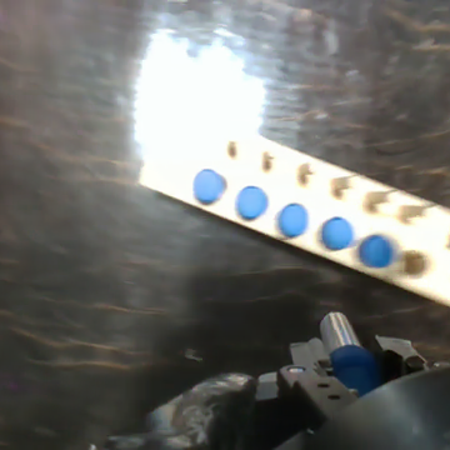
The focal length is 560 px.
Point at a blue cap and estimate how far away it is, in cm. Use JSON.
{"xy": [294, 218], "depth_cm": 34.7}
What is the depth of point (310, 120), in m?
0.452
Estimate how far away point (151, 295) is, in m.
0.456
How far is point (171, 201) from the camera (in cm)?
45.0
